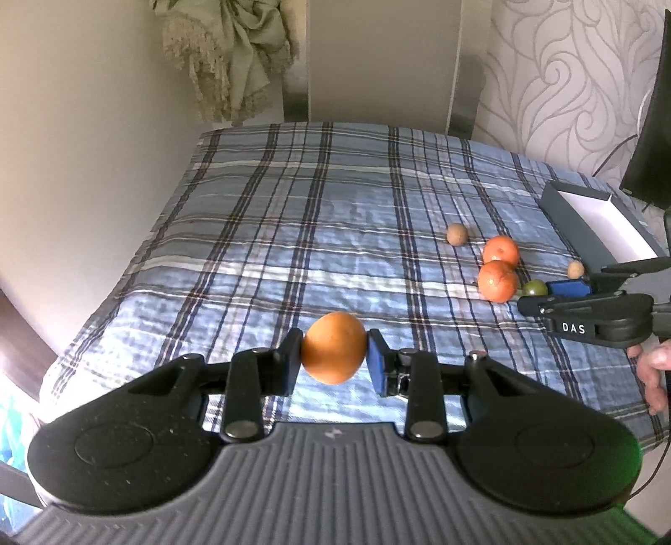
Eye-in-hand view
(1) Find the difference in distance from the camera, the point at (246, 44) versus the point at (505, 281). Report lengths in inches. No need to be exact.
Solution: 7 inches
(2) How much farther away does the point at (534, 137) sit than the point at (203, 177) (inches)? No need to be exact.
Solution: 6 inches
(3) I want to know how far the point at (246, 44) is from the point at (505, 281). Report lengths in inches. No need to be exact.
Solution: 20 inches
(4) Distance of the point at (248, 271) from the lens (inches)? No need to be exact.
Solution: 11 inches
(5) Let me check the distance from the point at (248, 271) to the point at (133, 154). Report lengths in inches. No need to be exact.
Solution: 11 inches
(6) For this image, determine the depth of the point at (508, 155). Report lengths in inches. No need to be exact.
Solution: 19 inches
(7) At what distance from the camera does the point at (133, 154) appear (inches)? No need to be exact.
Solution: 15 inches
